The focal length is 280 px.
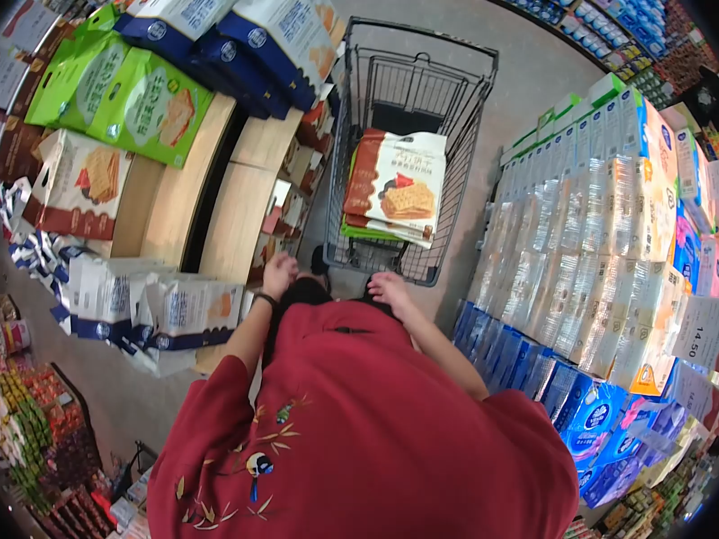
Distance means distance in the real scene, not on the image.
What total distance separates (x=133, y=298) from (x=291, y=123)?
0.744 m

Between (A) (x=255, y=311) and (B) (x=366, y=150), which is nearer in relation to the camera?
(A) (x=255, y=311)

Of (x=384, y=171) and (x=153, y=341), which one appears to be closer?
(x=153, y=341)

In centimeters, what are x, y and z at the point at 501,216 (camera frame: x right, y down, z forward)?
(72.9, -26.7, 127.7)

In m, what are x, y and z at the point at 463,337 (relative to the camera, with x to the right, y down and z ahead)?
(0.523, 0.343, 1.298)

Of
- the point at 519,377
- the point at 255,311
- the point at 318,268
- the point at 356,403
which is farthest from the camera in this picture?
the point at 318,268

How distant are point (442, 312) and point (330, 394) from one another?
1.380 metres

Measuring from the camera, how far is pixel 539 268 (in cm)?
82.3

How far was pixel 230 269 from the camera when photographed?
0.864 meters

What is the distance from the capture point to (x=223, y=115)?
0.709 metres

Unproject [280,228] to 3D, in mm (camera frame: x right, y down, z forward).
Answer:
(-332, -172, 1125)

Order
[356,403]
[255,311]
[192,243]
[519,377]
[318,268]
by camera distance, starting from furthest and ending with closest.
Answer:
[318,268]
[192,243]
[519,377]
[255,311]
[356,403]

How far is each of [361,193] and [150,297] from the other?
0.649 m

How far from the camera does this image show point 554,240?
2.352 ft

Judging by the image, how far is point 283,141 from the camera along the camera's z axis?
0.849 m

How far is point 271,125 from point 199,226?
0.426m

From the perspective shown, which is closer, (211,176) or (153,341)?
(153,341)

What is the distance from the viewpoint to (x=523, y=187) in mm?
1152

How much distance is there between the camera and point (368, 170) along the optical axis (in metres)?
0.811

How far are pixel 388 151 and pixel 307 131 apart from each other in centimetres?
41.9

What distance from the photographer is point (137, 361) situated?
570 millimetres

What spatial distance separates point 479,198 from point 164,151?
1647 mm

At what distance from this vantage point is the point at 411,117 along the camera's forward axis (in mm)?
1058
